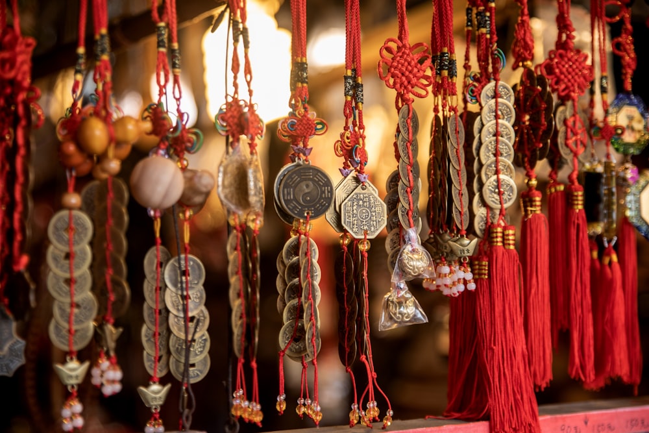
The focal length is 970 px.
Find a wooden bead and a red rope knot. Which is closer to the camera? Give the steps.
Wooden bead: at (156, 182), depth ≈ 59.4 cm
Red rope knot: at (405, 69), depth ≈ 67.3 cm
Compare the depths: 59.4 < 67.3
Closer: wooden bead
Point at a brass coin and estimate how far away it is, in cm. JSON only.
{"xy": [306, 191], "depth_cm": 64.2}
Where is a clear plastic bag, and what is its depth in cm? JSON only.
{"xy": [400, 309], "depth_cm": 66.2}
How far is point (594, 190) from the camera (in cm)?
76.2
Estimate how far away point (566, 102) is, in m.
0.74
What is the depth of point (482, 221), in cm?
69.6
